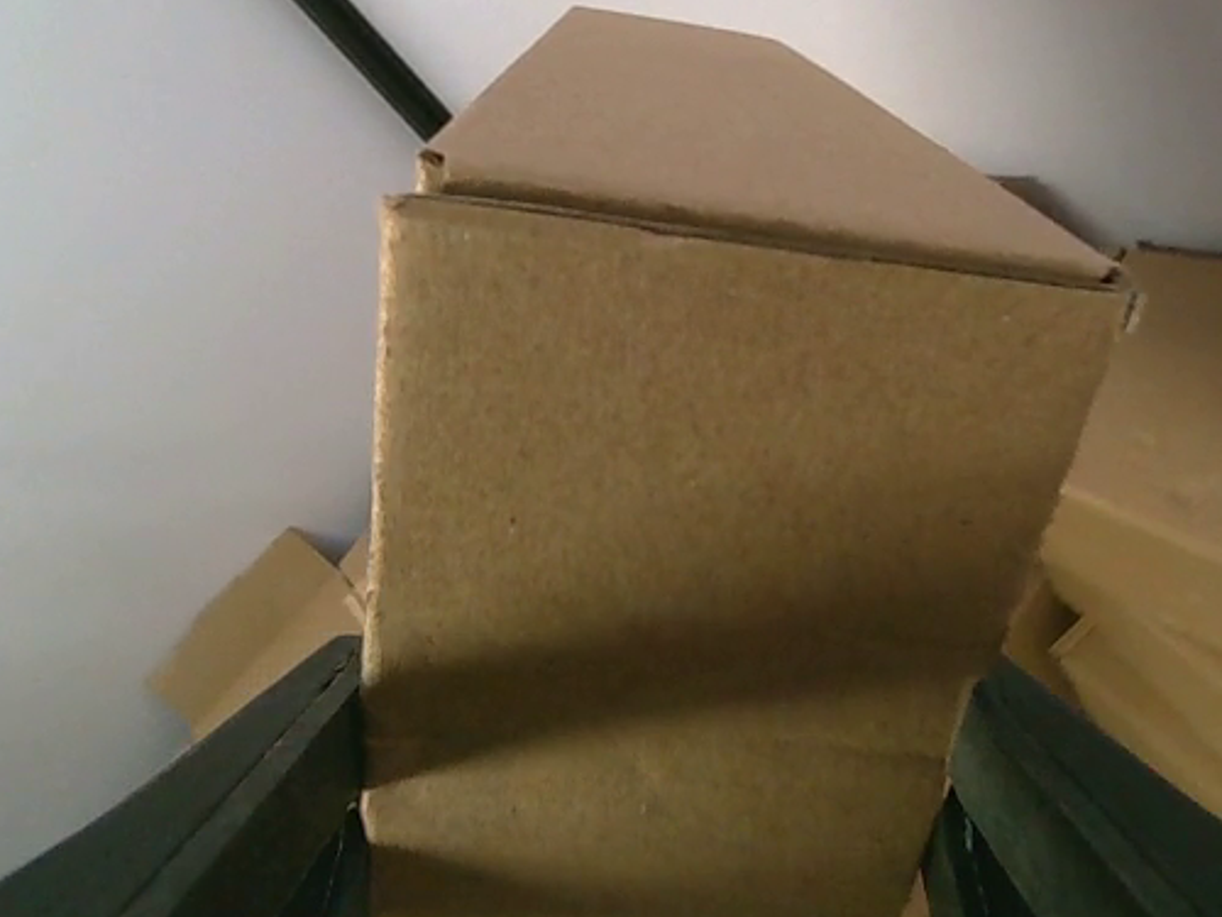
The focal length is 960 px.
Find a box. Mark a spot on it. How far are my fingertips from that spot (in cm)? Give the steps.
Where the fingertips would meet: pixel (651, 686), depth: about 9.5 cm
Box: pixel (741, 372), depth: about 6.7 cm
Forward = object depth - fingertip depth = 6.7 - 9.5 = -2.8 cm
Right of the fingertips: about 0.6 cm
Down from the fingertips: about -3.2 cm
Distance = sqrt(forward^2 + right^2 + down^2) = sqrt((-2.8)^2 + 0.6^2 + (-3.2)^2) = 4.3 cm
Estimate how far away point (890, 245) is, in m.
0.064
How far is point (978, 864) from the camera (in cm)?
8.2
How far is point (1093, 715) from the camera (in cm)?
34.5
